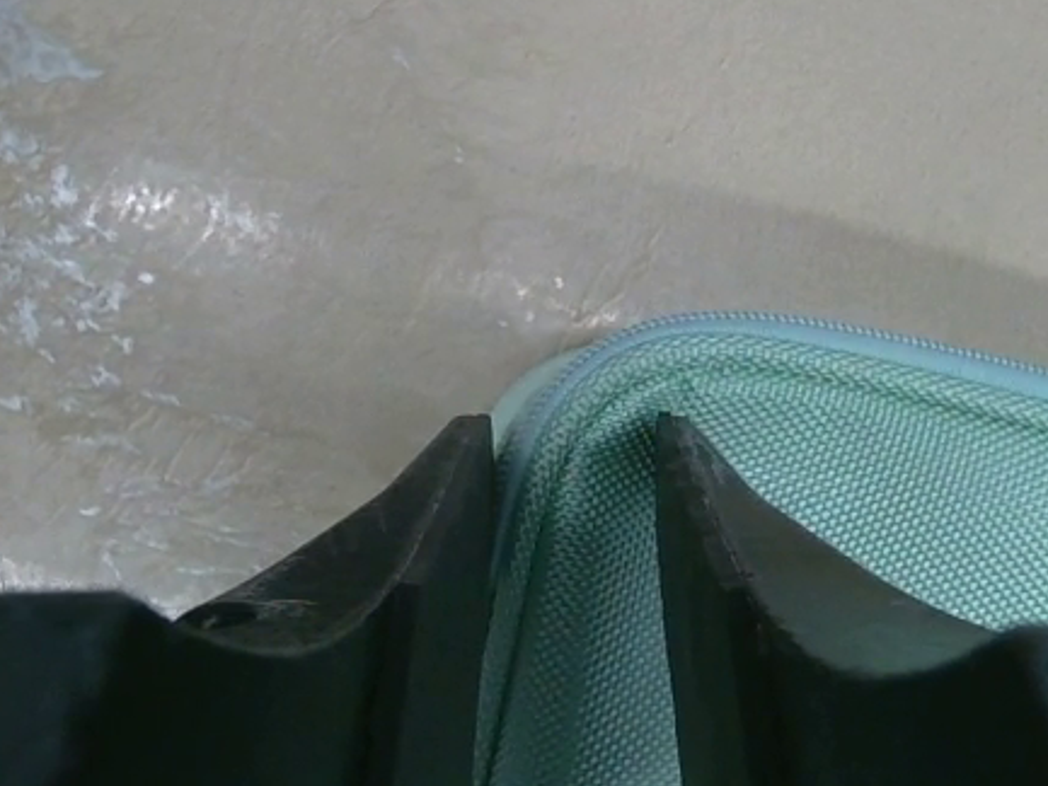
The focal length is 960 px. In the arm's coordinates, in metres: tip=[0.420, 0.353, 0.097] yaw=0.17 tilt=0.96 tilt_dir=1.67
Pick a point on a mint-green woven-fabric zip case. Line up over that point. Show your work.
Mint-green woven-fabric zip case: at (1012, 492)
Spot straight below the gripper: (570, 437)
Offset right in the picture ≈ 0.075 m
Offset up in the picture ≈ -0.010 m
Picture right, in the arm's axes = (cos(yaw), sin(yaw)) = (cos(0.17), sin(0.17)) = (0.986, 0.169)
Picture up, in the arm's axes = (-sin(yaw), cos(yaw)) = (-0.169, 0.986)
Move = offset right · picture right + offset up · picture up = 0.075 · (0.986, 0.169) + (-0.010) · (-0.169, 0.986) = (0.076, 0.003) m
Goal = tip + move = (0.420, 0.353) + (0.076, 0.003) = (0.496, 0.356) m
Distance to move = √(0.076² + 0.003²) = 0.076 m
Already lined up (within 0.02 m)? 0.076 ≥ 0.02, so no
